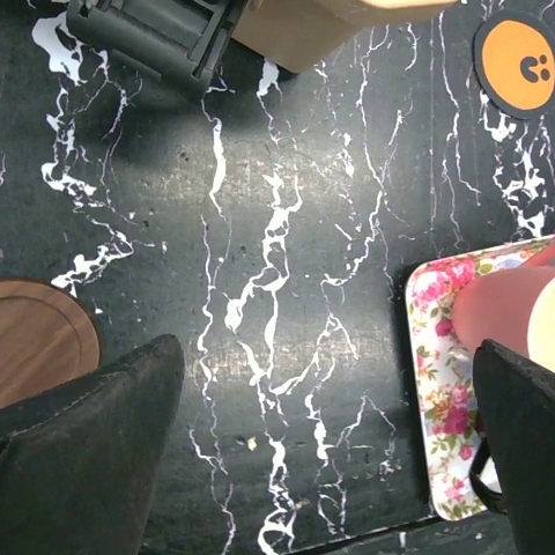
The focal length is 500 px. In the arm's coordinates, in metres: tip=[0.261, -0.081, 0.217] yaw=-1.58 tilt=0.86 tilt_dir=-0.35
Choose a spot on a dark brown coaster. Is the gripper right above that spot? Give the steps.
Dark brown coaster: at (14, 338)
Where the gripper would land: (221, 284)
Error right in the picture ≈ -0.122 m
Error up in the picture ≈ -0.028 m
Picture right, in the arm's axes = (cos(yaw), sin(yaw)) = (cos(-1.58), sin(-1.58)) = (-0.009, -1.000)
Picture up, in the arm's axes = (-sin(yaw), cos(yaw)) = (1.000, -0.009)
Move = error right × picture right + error up × picture up = -0.122 × (-0.009, -1.000) + (-0.028) × (1.000, -0.009) = (-0.027, 0.122) m
Target = tip + move = (0.261, -0.081) + (-0.027, 0.122) = (0.234, 0.041) m
Length of the move = √((-0.027)² + 0.122²) = 0.125 m
Lined up (within 0.02 m)? 0.125 ≥ 0.02, so no
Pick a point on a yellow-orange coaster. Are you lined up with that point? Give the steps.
Yellow-orange coaster: at (515, 43)
Where the gripper would land: (221, 284)
Error right in the picture ≈ 0.234 m
Error up in the picture ≈ 0.188 m
Picture right, in the arm's axes = (cos(yaw), sin(yaw)) = (cos(-1.58), sin(-1.58)) = (-0.009, -1.000)
Picture up, in the arm's axes = (-sin(yaw), cos(yaw)) = (1.000, -0.009)
Move = error right × picture right + error up × picture up = 0.234 × (-0.009, -1.000) + 0.188 × (1.000, -0.009) = (0.186, -0.236) m
Target = tip + move = (0.261, -0.081) + (0.186, -0.236) = (0.447, -0.317) m
Length of the move = √(0.186² + (-0.236)²) = 0.300 m
Lined up (within 0.02 m)? 0.300 ≥ 0.02, so no
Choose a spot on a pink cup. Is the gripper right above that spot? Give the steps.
Pink cup: at (549, 311)
Where the gripper would land: (221, 284)
Error right in the picture ≈ 0.181 m
Error up in the picture ≈ -0.013 m
Picture right, in the arm's axes = (cos(yaw), sin(yaw)) = (cos(-1.58), sin(-1.58)) = (-0.009, -1.000)
Picture up, in the arm's axes = (-sin(yaw), cos(yaw)) = (1.000, -0.009)
Move = error right × picture right + error up × picture up = 0.181 × (-0.009, -1.000) + (-0.013) × (1.000, -0.009) = (-0.015, -0.181) m
Target = tip + move = (0.261, -0.081) + (-0.015, -0.181) = (0.246, -0.262) m
Length of the move = √((-0.015)² + (-0.181)²) = 0.182 m
Lined up (within 0.02 m)? 0.182 ≥ 0.02, so no
